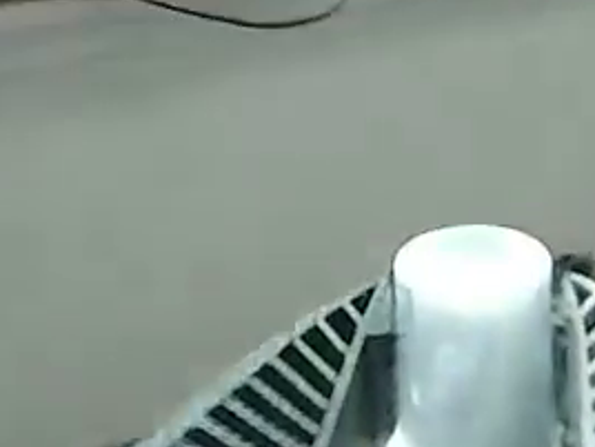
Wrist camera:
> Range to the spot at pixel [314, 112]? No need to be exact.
0.53 m
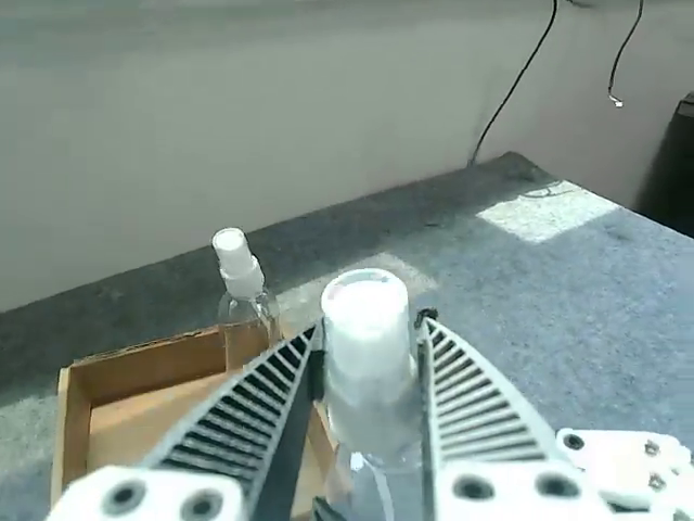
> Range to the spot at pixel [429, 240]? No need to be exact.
0.52 m
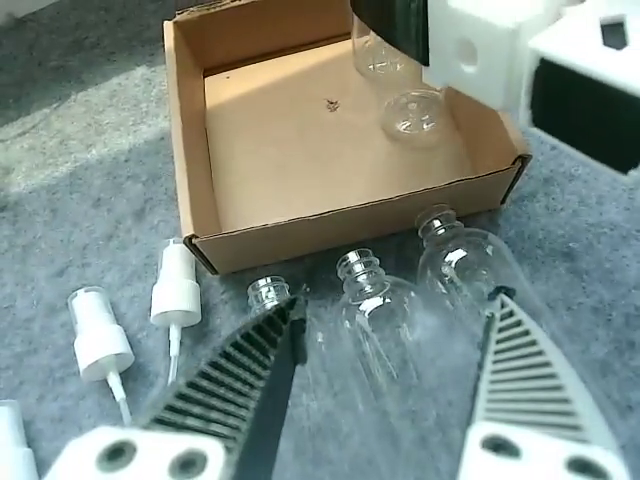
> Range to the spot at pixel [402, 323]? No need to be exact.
0.21 m
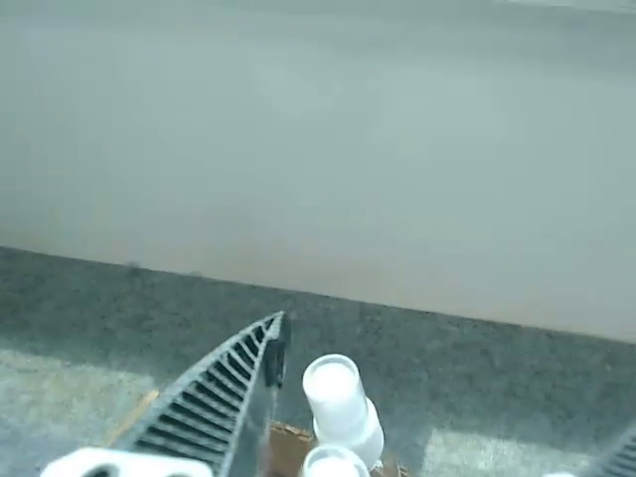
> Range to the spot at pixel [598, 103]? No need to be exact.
0.27 m
